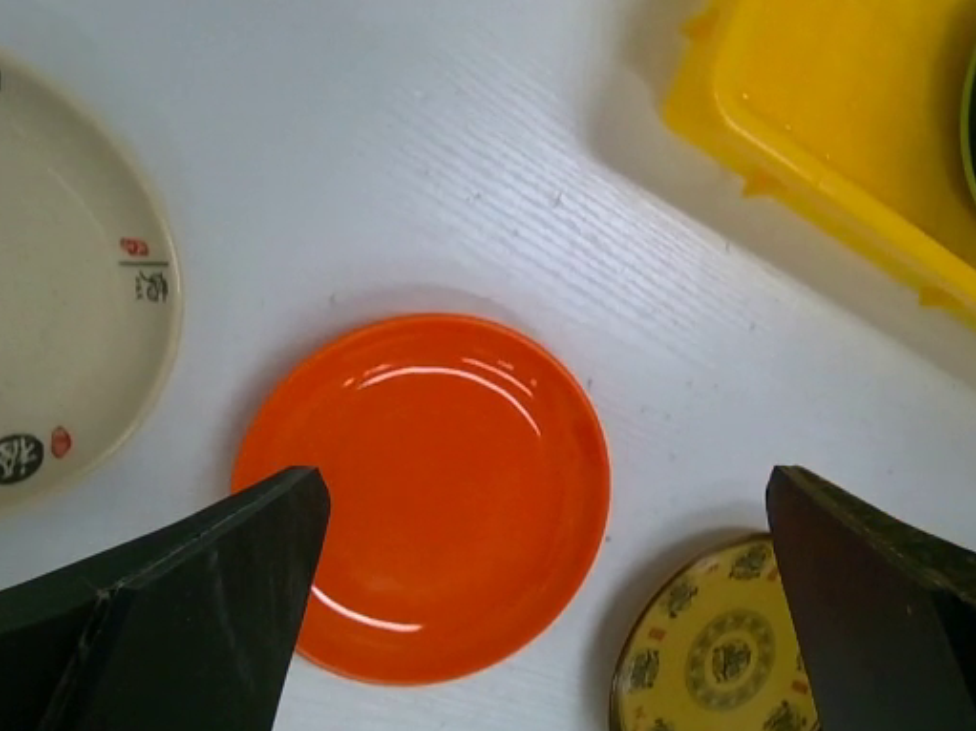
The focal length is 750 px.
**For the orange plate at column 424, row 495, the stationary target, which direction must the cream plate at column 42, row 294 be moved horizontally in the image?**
Right

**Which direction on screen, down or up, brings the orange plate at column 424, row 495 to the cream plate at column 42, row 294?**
Up

